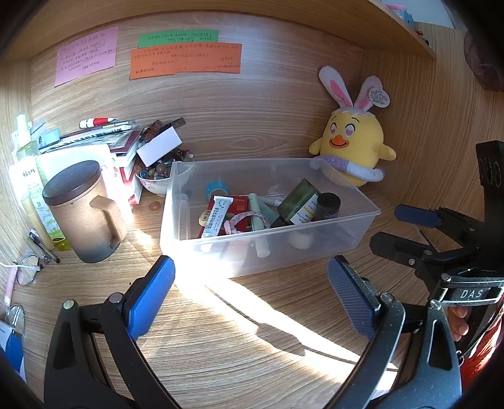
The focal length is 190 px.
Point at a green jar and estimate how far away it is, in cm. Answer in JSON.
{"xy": [297, 201], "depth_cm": 21.9}
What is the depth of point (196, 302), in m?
0.180
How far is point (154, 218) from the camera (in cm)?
27.9
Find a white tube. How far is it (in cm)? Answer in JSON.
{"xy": [215, 214], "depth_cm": 21.4}
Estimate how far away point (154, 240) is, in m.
0.242
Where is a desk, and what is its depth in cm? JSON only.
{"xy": [220, 340], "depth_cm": 15.0}
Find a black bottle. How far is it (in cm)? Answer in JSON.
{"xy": [327, 206], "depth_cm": 19.0}
